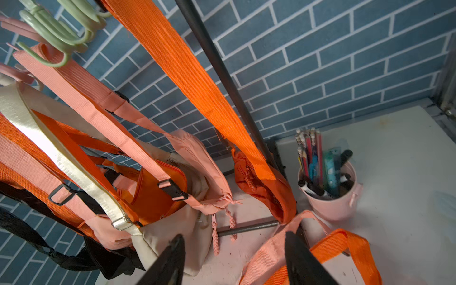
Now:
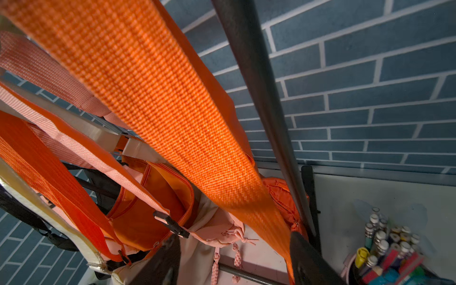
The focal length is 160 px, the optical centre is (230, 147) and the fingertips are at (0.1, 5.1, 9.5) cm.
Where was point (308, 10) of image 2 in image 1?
[236, 28]
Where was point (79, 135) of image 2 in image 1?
[105, 115]
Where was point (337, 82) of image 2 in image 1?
[267, 68]
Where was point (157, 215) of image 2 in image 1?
[161, 184]
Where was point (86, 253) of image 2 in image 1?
[111, 211]
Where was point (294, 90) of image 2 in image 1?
[243, 80]
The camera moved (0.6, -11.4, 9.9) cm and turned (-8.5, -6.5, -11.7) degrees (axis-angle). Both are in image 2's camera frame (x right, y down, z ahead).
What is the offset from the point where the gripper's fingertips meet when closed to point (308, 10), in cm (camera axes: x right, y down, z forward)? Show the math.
In image 1: (236, 28)
Lens distortion: small, but non-square pixels can throw off triangulation
Depth by eye ≈ 19.5 cm
Right of the camera ≈ 9.5 cm
Down from the camera ≈ -15.6 cm
From the fingertips = (right, down, depth) - fingertips = (9.5, -15.6, 19.5) - (0.1, 5.1, 9.5) = (9.4, -20.7, 10.0) cm
Is that point where the fingertips would close? no
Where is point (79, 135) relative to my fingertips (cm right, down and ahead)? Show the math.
In image 1: (105, 115)
Lens distortion: small
Corrected for the turn = (105, 115) rotated by (8.5, 6.5, 11.7) degrees = (137, 70)
Disparity in y = 70 - 135 = -65 px
Pixels from centre = 70 - 147 = -77 px
Depth = (focal length × move down - pixels from centre × move ahead) / disparity = (160 × (-11.4) - (-77) × 9.9) / (-65) = (-1824 - (-762.3)) / (-65) = -1061.7 / (-65) = 16.3 cm
Right of the camera = (x - centre x) × depth / focal length = (79 - 230) × 16.3 / 160 = -15.4 cm
Down from the camera = (y - centre y) × depth / focal length = (135 - 147) × 16.3 / 160 = -1.2 cm
From the fingertips = (right, down, depth) - fingertips = (-15.4, -1.2, 16.3) - (0.1, 5.1, 9.5) = (-15.5, -6.3, 6.8) cm
Is that point where the fingertips would close? no
